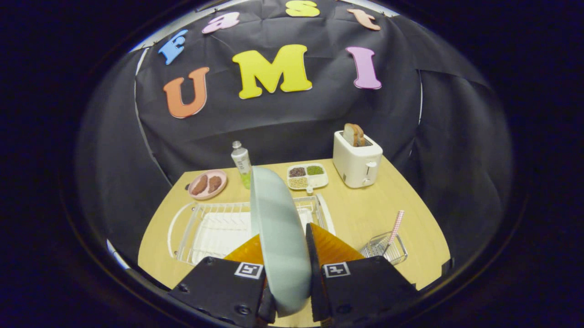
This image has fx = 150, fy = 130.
Q1. What's the spatial distance between the tabletop at pixel <365, 209> and point <225, 86>? Answer in a sentence.
A1. From the tabletop at pixel <365, 209> to point <225, 86> it is 0.875 metres.

Q2. What's the spatial distance between the dish rack at pixel <214, 228> and point <317, 189>? Answer in a sentence.
A2. From the dish rack at pixel <214, 228> to point <317, 189> it is 0.411 metres.

Q3. What's the spatial distance between point <389, 76> and point <399, 113>? Answer in a sentence.
A3. From point <389, 76> to point <399, 113> it is 0.269 metres.

